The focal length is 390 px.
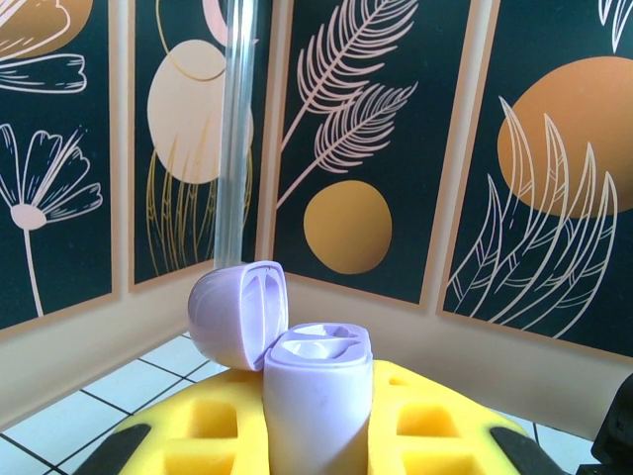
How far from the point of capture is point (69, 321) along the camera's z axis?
0.549 meters

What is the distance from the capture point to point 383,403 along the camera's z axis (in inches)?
2.80

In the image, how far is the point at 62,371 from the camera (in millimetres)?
550

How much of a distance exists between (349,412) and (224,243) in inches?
31.13

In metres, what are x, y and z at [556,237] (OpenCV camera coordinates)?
(0.375, -0.003, 0.602)

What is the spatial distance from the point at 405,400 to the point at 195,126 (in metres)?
0.716

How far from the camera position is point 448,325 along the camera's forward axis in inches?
27.20

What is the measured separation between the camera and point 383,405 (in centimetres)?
7.1

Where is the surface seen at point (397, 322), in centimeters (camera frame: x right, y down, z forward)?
(15.4, 15.4, 72.9)

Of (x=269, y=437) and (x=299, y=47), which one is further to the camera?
(x=299, y=47)

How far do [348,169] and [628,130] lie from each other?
1.373 feet

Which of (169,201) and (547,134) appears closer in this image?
(547,134)

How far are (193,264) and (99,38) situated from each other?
41.4cm

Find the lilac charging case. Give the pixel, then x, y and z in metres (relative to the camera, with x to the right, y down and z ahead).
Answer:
(316, 397), at (0.000, 0.026, 0.064)

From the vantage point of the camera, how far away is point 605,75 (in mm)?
542

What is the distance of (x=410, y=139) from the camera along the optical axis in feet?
2.185

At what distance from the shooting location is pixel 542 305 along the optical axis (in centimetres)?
62.5

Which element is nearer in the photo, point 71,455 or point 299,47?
point 71,455
